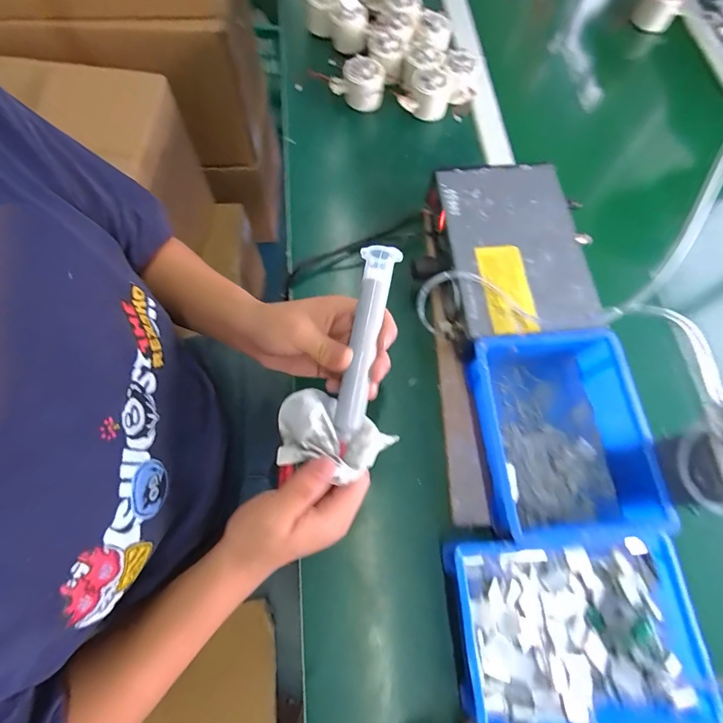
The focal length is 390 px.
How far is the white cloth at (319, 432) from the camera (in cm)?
33.9
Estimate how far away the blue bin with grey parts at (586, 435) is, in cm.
40.4
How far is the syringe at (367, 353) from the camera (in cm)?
35.1
